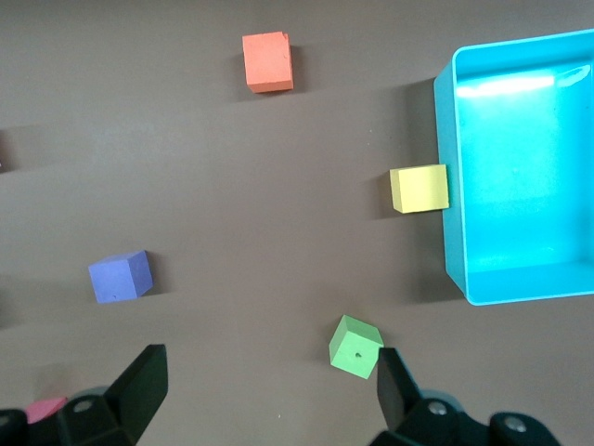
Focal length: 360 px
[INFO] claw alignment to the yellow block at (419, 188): 17.6 centimeters right, 7.1 centimeters up
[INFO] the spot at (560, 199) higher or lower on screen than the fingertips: higher
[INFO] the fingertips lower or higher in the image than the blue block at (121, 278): lower
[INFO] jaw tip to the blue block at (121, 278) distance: 43.9 centimeters
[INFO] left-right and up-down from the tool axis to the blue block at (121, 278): 24.7 centimeters left, 6.1 centimeters down
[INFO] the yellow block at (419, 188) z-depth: 48.3 centimeters
